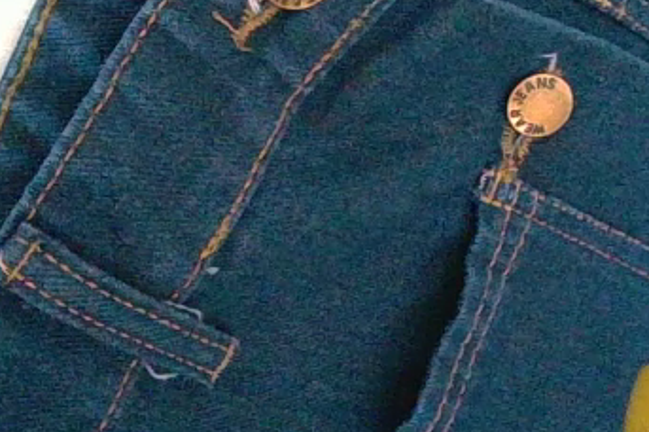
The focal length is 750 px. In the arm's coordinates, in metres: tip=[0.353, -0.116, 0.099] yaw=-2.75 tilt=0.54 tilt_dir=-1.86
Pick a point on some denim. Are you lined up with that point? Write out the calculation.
Denim: at (241, 317)
Spot straight below the gripper: (136, 279)
Offset right in the image: about 0.025 m
Offset up in the image: about -0.011 m
Image right, in the arm's axes = (cos(yaw), sin(yaw)) = (cos(-2.75), sin(-2.75)) = (-0.924, -0.382)
Image up, in the arm's axes = (-sin(yaw), cos(yaw)) = (0.382, -0.924)
Move = offset right * image right + offset up * image up = 0.025 * (-0.924, -0.382) + (-0.011) * (0.382, -0.924) = (-0.027, 0.001) m
Target = tip + move = (0.353, -0.116) + (-0.027, 0.001) = (0.326, -0.115) m
Length of the move = sqrt((-0.027)^2 + 0.001^2) = 0.027 m
Lined up (within 0.02 m)? 0.027 >= 0.02, so no
